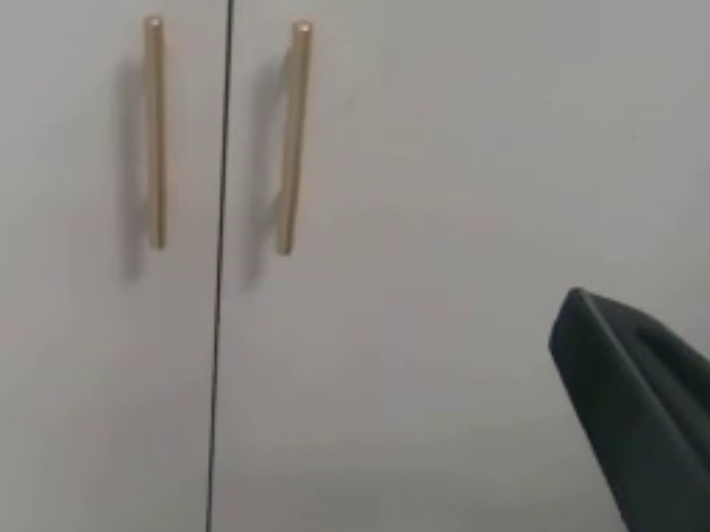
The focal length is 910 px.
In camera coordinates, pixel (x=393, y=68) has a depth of 547 millimetres.
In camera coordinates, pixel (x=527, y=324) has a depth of 663 millimetres.
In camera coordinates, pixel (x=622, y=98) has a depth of 574 millimetres.
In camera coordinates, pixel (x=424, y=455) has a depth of 734 millimetres.
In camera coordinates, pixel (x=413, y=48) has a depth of 542 millimetres.
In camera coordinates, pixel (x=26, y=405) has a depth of 664 millimetres.
